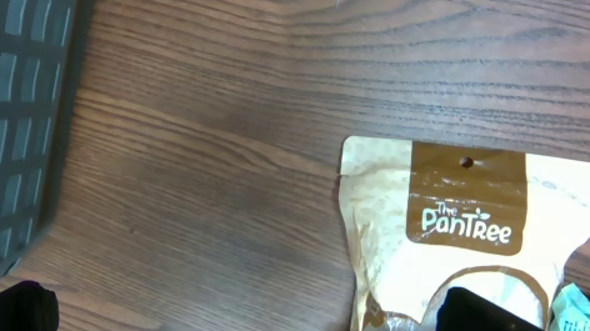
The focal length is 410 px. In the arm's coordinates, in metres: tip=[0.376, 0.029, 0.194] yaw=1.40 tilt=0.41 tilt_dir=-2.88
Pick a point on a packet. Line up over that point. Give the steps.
Packet: pixel (470, 217)
Where the gripper would land: (292, 186)
Offset right in the picture: about 0.111 m
Offset up in the picture: about -0.011 m
Picture right, in the arm's axes = (cos(yaw), sin(yaw)) = (cos(1.40), sin(1.40)) = (0.170, 0.985)
Picture up, in the arm's axes = (-sin(yaw), cos(yaw)) = (-0.985, 0.170)
Move = offset right * picture right + offset up * picture up = 0.111 * (0.170, 0.985) + (-0.011) * (-0.985, 0.170) = (0.030, 0.107) m
Target = tip + move = (0.376, 0.029) + (0.030, 0.107) = (0.406, 0.136) m
Distance to move = sqrt(0.030^2 + 0.107^2) = 0.111 m
Lined up before the move (within 0.02 m)? 0.111 >= 0.02, so no
